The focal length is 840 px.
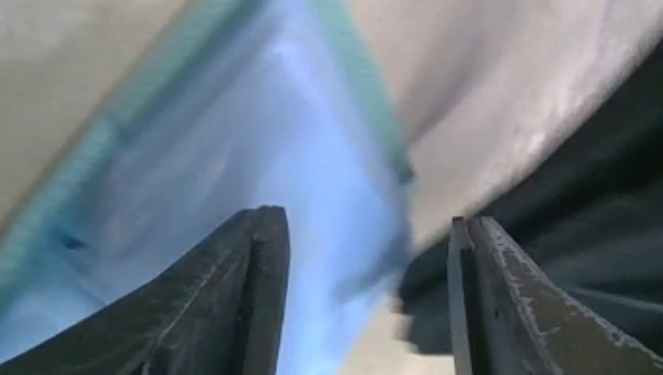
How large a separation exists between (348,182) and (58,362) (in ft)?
0.38

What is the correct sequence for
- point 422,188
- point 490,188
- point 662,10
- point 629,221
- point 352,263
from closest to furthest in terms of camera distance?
point 629,221 → point 352,263 → point 422,188 → point 490,188 → point 662,10

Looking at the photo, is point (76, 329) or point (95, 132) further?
point (95, 132)

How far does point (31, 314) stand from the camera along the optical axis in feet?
0.48

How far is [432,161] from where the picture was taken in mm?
270

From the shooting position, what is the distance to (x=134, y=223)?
0.15 metres

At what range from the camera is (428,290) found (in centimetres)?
20.9

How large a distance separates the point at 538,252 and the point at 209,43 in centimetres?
8.8

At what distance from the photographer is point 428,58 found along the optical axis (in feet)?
0.82

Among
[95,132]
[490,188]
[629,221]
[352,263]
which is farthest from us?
[490,188]

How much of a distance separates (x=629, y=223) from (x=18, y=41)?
0.13 m

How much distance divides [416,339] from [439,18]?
0.314 feet

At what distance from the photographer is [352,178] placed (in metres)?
0.20

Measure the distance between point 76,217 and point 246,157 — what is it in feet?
0.11

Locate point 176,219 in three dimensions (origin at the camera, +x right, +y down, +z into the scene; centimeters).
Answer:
(-2.8, 0.5, 15.8)

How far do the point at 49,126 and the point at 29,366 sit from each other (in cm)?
7.2

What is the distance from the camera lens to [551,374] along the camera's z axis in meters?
0.08

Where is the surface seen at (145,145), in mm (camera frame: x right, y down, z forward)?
(-33, -8, 155)

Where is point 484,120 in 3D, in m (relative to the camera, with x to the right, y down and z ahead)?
(0.055, -0.024, 0.296)

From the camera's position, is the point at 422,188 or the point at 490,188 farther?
the point at 490,188

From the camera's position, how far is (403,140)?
25.1cm

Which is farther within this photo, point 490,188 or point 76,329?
point 490,188

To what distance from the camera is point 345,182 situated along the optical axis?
0.19m
